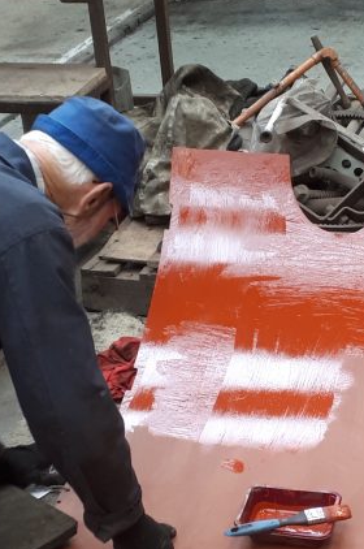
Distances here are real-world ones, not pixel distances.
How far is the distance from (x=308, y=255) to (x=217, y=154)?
0.43 metres

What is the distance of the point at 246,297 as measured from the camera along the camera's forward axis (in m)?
3.32

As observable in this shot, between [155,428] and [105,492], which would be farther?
[155,428]

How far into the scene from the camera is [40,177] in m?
2.50

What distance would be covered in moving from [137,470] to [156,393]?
0.30 meters

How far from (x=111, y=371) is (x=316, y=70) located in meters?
2.80

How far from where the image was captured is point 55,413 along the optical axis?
2.27 m

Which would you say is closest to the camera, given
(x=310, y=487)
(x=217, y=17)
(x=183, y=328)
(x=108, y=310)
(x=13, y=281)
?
(x=13, y=281)

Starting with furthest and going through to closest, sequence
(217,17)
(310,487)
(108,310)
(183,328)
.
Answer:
(217,17), (108,310), (183,328), (310,487)

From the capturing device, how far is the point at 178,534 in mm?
2687

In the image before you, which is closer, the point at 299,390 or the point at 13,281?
the point at 13,281

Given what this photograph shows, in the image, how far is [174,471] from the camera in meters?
2.89

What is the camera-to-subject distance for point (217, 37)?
6528 millimetres

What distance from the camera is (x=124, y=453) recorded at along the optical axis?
7.83 ft

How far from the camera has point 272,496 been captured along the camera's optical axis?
8.98ft

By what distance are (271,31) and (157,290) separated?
3419mm

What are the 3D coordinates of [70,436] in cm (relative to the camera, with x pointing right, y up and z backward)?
(-21, -31, -229)

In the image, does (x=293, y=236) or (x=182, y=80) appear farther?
(x=182, y=80)

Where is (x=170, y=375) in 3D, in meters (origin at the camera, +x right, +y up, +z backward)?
(-0.03, -0.27, -3.19)

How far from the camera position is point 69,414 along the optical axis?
7.46ft

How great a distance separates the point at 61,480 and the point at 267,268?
0.82m

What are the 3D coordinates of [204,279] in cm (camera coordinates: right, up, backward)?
(6, -1, -339)

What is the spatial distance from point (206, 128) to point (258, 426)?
171 centimetres
